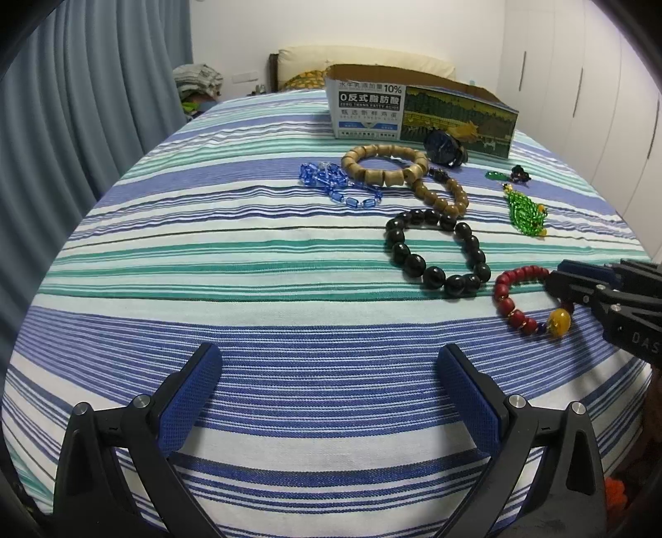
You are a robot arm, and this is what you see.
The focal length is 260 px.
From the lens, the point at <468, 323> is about 119 mm away.
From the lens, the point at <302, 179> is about 211 mm away.
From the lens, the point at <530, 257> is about 154 mm away.
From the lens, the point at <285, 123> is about 341 mm away.
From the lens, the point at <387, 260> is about 150 mm away.
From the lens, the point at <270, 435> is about 85 mm away.
